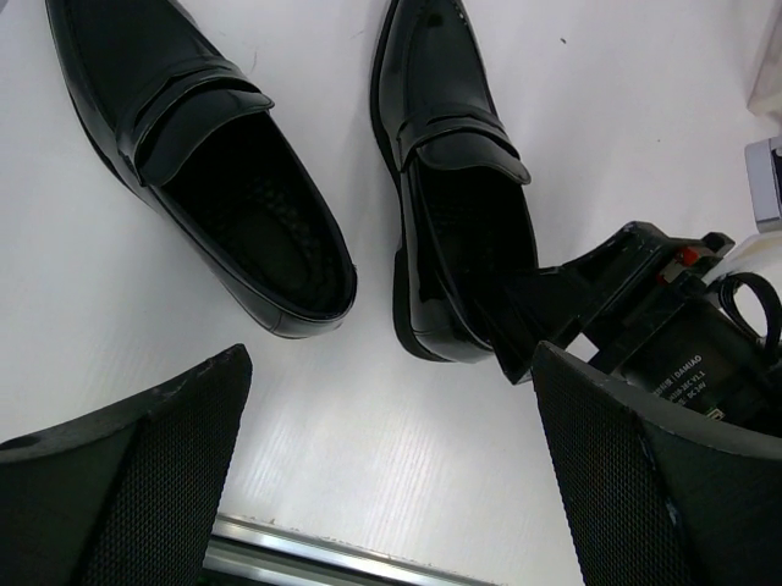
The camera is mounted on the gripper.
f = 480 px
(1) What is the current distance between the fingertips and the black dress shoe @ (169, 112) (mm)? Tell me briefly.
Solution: Looks like 192 millimetres.
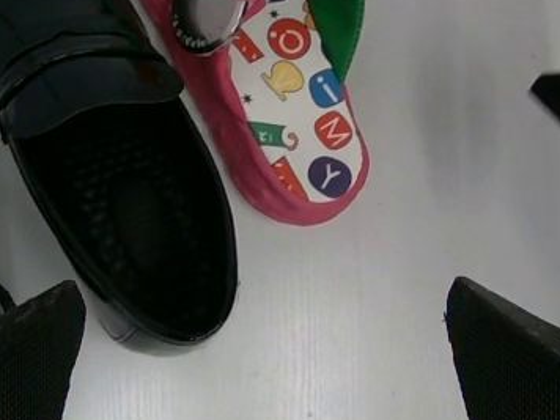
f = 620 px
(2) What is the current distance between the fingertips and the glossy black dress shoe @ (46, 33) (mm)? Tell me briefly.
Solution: Looks like 197 millimetres.
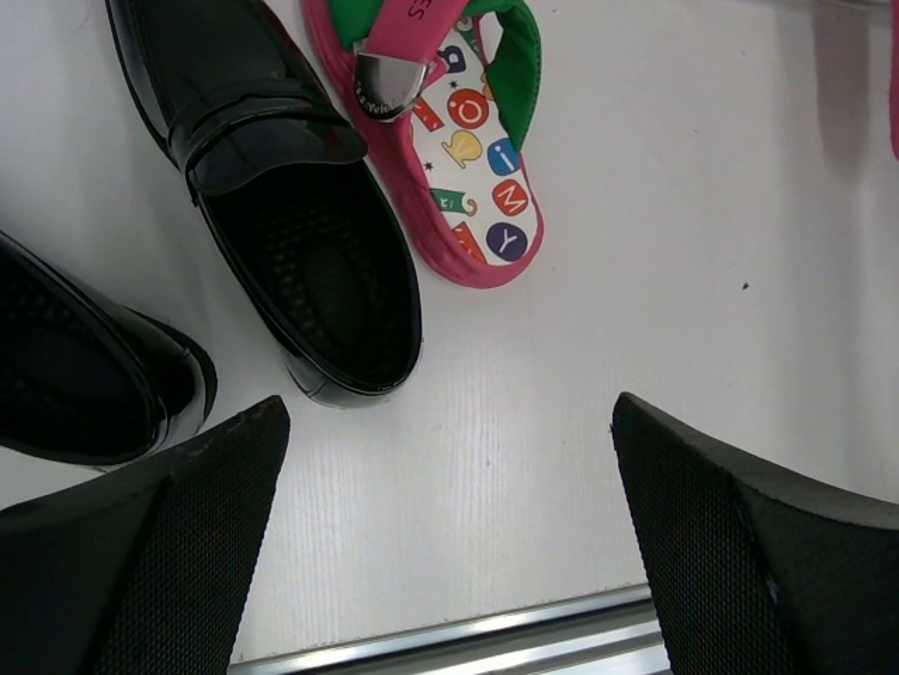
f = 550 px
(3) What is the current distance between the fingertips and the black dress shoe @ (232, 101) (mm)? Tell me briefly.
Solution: Looks like 196 millimetres.
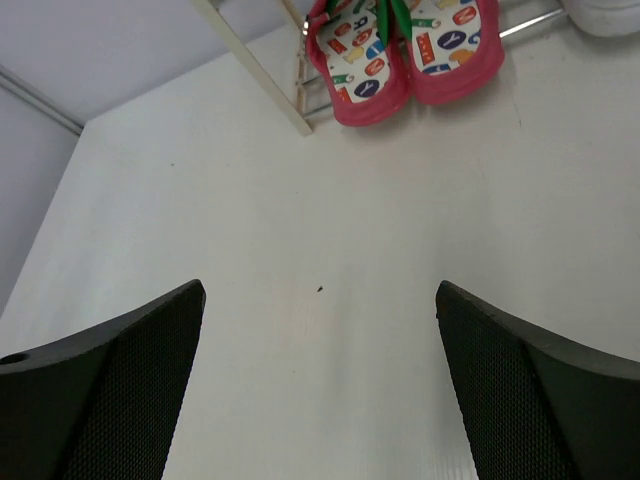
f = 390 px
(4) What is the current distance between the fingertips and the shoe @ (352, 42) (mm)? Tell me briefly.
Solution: Looks like 382 millimetres.
